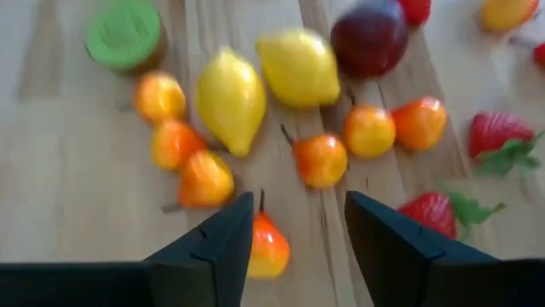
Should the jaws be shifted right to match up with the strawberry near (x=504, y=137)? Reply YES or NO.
YES
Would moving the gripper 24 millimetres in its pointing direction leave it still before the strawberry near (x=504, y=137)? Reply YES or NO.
YES
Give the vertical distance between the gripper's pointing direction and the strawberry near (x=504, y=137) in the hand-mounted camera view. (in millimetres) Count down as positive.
-9
